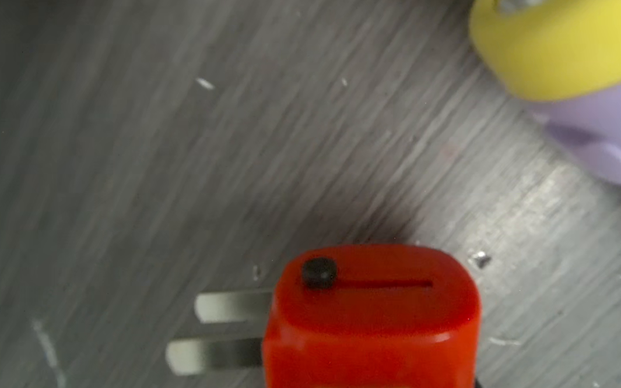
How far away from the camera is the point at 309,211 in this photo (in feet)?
0.293

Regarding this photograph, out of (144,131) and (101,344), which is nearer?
(144,131)

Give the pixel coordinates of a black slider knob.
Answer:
[317, 271]

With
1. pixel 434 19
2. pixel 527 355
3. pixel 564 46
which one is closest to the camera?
pixel 564 46

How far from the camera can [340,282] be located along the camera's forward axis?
68mm

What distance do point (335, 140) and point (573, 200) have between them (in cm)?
5.4

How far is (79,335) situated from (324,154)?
78 mm

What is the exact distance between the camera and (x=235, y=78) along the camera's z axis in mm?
81

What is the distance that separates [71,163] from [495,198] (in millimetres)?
93

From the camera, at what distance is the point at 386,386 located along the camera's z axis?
0.192 feet

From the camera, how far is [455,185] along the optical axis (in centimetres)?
8.2

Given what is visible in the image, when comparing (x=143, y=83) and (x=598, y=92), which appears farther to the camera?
(x=143, y=83)

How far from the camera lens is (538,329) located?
0.094m

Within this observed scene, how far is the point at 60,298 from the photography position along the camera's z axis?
10.6cm

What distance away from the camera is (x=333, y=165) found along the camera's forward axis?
8.4 centimetres

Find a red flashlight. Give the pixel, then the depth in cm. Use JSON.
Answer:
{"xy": [372, 371], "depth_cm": 5.8}

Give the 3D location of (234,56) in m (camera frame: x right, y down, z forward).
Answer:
(-0.014, -0.026, 0.079)

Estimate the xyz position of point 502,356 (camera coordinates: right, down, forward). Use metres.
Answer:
(0.051, 0.040, 0.098)

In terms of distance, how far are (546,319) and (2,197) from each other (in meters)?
0.130
